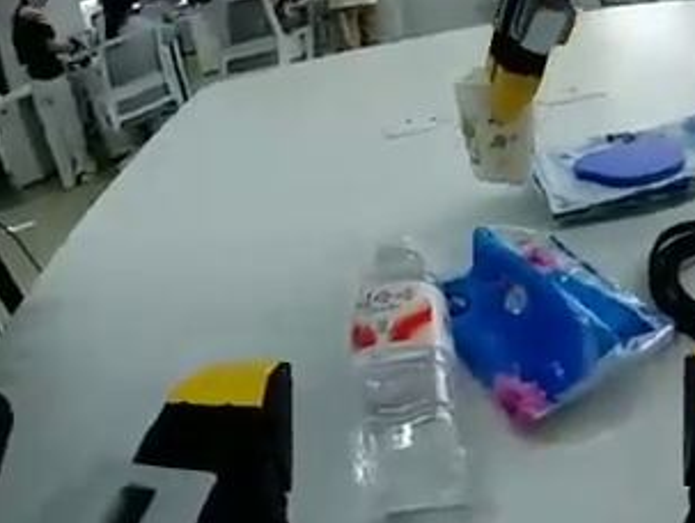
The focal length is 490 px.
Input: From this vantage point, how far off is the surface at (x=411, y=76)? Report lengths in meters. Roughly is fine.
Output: 0.78 m
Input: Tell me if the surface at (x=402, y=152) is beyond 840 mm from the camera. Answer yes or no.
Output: No
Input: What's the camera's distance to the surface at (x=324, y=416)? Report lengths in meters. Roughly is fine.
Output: 0.28 m
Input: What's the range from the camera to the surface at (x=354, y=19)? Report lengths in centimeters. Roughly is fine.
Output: 265 cm
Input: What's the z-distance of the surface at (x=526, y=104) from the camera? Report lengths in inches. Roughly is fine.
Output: 12 in
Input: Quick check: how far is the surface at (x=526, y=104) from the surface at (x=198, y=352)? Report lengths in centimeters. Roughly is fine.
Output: 30 cm
